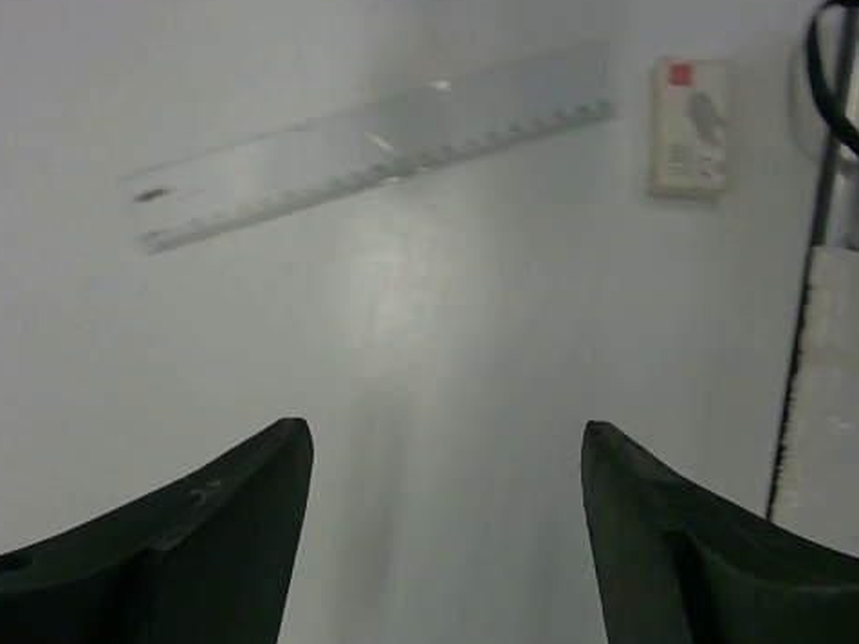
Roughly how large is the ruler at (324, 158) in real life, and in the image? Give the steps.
Actual size ≈ 20.9 cm
Endpoints: (131, 216), (610, 73)
Size in pixels = √((610 - 131)² + (216 - 73)²) = 500 px
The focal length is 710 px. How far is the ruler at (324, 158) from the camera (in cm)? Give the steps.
Depth = focal length × actual size / size in pixels = 710 × 20.9 / 500 = 29.7 cm
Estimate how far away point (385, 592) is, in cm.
29.3
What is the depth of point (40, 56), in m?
0.287
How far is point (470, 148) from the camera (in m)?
0.295
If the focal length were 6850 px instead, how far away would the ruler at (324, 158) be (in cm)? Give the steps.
Depth = focal length × actual size / size in pixels = 6850 × 20.9 / 500 = 286.3 cm
